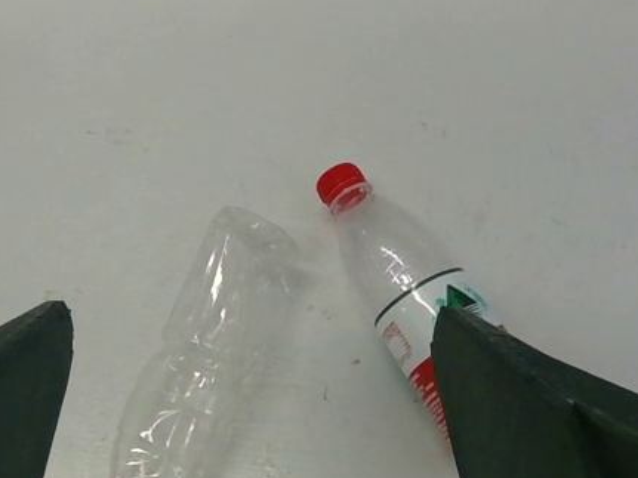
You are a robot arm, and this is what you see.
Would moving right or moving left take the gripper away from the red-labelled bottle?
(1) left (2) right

1

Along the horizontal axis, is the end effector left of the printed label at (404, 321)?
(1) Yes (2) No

1

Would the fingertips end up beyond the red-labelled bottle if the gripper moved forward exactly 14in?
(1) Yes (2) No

1

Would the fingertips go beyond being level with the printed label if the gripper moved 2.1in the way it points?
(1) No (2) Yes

1

